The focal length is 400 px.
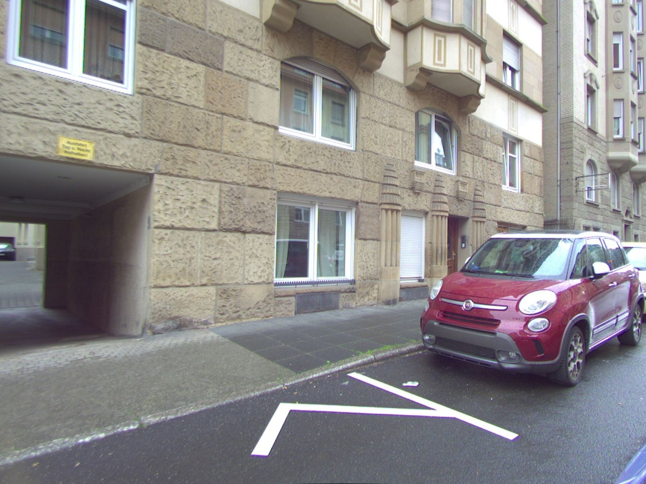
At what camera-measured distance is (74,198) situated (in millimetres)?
9454

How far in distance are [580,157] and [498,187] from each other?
709 centimetres

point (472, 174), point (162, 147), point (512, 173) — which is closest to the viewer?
point (162, 147)

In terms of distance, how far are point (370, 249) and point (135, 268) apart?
14.9ft

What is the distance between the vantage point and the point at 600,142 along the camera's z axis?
58.6 ft

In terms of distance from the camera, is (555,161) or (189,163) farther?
(555,161)

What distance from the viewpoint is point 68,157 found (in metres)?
5.32

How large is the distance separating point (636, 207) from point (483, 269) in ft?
72.4

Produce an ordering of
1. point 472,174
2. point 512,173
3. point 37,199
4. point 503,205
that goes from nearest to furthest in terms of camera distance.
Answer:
point 37,199, point 472,174, point 503,205, point 512,173

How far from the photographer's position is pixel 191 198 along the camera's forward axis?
20.6 feet

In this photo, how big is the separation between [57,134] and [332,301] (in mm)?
5220

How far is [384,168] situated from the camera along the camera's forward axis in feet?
29.3

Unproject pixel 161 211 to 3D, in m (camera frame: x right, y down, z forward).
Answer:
(-2.36, -0.43, 6.02)

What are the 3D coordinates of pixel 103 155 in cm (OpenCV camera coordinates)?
(-296, -112, 555)

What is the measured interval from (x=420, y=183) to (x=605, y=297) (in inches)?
214

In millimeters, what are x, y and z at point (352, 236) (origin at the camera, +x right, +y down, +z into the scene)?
(635, -120, 8568)

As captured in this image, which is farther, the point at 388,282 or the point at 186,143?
the point at 388,282

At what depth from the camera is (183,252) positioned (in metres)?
6.22

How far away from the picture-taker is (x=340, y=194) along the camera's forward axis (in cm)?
812

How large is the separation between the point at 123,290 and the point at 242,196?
8.82 ft

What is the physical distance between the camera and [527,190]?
43.4 ft

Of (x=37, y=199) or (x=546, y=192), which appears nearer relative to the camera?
(x=37, y=199)

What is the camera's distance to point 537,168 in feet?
45.1
